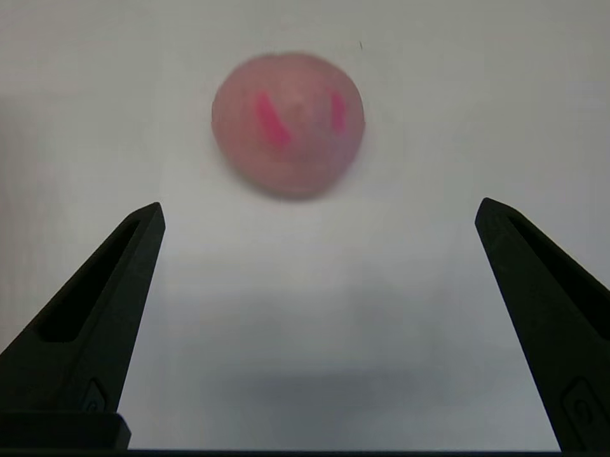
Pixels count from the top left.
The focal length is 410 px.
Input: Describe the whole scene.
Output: A pale, plain surface fills most of the view, with a soft shadow across its lower part. A rounded pinkish item with bright pink patches rests near the top, and dark gripper fingers come in from the left and right.
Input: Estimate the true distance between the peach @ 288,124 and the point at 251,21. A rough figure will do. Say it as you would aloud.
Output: Nine centimetres.
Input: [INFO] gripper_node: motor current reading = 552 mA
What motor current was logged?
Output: The logged motor current was 552 mA.
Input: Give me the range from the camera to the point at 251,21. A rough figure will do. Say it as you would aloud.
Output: Twenty-one centimetres.
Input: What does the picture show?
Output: A rounded pinkish object with bright pink marks sits on a pale surface, with two dark gripper fingers at the edges.
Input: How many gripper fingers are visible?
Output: Two.
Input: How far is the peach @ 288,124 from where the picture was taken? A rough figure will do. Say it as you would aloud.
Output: Sixteen centimetres.
